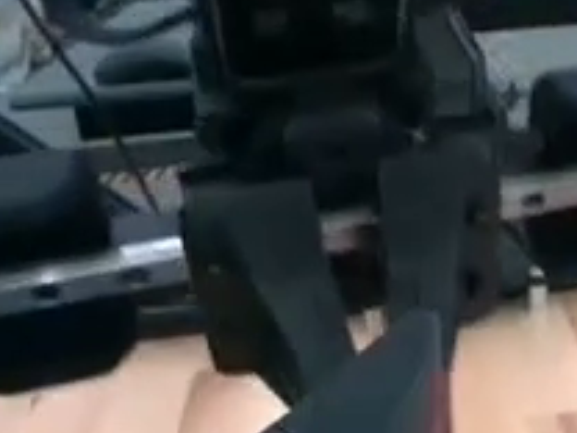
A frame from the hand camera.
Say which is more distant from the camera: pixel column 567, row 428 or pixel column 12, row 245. pixel column 567, row 428
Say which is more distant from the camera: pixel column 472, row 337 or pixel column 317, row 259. pixel column 472, row 337
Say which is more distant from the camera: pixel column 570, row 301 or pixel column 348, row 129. pixel column 570, row 301
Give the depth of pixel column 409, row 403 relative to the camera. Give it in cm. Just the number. 8.0
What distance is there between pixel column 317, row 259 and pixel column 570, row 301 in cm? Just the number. 41.0
